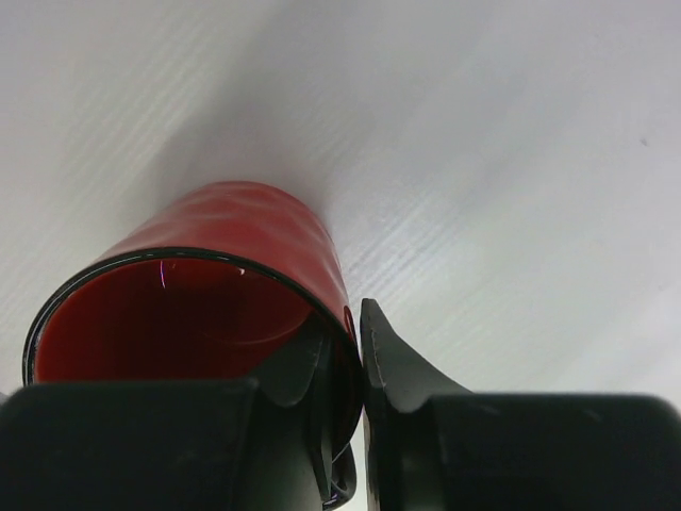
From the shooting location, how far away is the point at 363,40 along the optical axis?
15.7cm

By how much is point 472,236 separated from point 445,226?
1.5 centimetres

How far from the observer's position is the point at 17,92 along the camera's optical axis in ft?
0.493

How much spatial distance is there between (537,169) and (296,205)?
110 millimetres

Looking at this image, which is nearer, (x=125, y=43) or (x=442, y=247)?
(x=125, y=43)

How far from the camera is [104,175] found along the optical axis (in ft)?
0.544

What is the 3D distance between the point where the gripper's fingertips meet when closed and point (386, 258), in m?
0.054

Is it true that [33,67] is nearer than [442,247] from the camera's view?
Yes

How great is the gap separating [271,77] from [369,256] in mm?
87

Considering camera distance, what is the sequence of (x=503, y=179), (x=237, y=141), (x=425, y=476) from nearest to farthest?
(x=425, y=476), (x=237, y=141), (x=503, y=179)

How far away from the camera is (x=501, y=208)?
193 mm

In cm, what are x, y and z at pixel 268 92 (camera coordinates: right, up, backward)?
(-3.0, 6.4, -16.1)

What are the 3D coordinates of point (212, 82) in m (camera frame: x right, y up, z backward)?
(-0.051, 0.066, -0.157)

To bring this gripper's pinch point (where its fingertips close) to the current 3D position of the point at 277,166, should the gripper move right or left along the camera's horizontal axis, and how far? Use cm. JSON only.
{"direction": "left", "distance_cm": 3.0}

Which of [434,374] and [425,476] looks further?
[434,374]

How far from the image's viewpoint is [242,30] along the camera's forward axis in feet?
0.494

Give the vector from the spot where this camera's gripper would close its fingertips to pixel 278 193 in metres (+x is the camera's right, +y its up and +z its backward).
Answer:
(-0.029, 0.045, -0.024)

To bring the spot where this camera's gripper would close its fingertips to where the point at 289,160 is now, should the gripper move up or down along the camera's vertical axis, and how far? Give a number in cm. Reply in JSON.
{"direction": "up", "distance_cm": 5.9}

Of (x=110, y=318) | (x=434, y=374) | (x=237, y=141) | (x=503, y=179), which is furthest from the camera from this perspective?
(x=503, y=179)

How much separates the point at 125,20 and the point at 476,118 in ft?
0.454

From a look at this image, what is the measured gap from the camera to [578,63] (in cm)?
17.0

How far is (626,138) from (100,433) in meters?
0.223

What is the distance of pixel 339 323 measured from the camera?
0.110m

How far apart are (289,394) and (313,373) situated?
1.4 cm

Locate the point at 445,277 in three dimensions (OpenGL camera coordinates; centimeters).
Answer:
(4.9, -1.0, -20.5)

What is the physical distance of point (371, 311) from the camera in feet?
0.415

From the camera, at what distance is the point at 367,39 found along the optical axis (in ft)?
0.515
